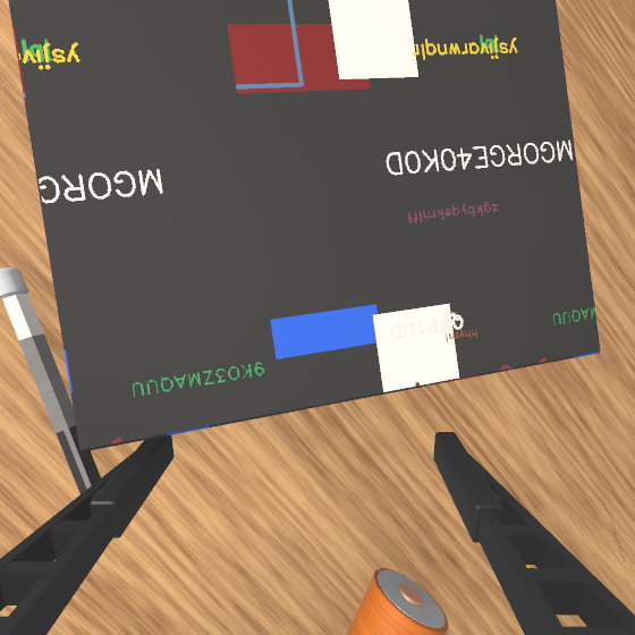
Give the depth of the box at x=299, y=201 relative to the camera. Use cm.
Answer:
10.5 cm
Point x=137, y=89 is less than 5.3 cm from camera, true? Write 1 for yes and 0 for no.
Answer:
0
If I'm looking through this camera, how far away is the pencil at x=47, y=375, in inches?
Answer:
4.3 in
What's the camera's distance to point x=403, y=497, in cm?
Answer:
13.5 cm
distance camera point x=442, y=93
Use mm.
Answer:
113 mm
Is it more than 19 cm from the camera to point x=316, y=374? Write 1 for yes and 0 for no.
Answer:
0
